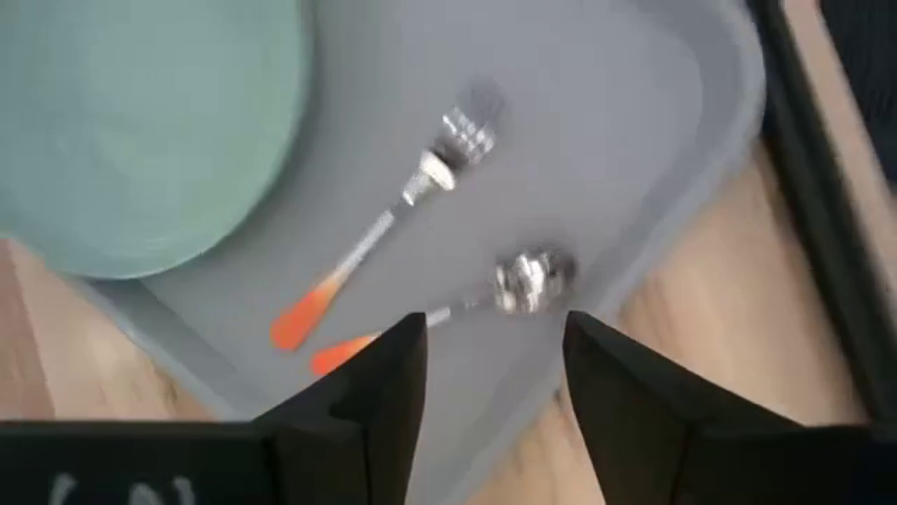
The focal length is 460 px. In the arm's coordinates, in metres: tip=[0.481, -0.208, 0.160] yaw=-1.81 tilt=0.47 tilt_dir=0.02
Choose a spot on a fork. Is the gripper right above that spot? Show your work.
Fork: pixel (369, 241)
Spot straight below the gripper: (506, 311)
Error right in the picture ≈ -0.084 m
Error up in the picture ≈ 0.042 m
Picture right, in the arm's axes = (cos(yaw), sin(yaw)) = (cos(-1.81), sin(-1.81)) = (-0.237, -0.972)
Picture up, in the arm's axes = (-sin(yaw), cos(yaw)) = (0.972, -0.237)
Move = error right · picture right + error up · picture up = -0.084 · (-0.237, -0.972) + 0.042 · (0.972, -0.237) = (0.061, 0.072) m
New position = tip + move = (0.481, -0.208) + (0.061, 0.072) = (0.542, -0.136) m
Length of the move = √(0.061² + 0.072²) = 0.094 m
Lined up (within 0.02 m)? 0.094 ≥ 0.02, so no
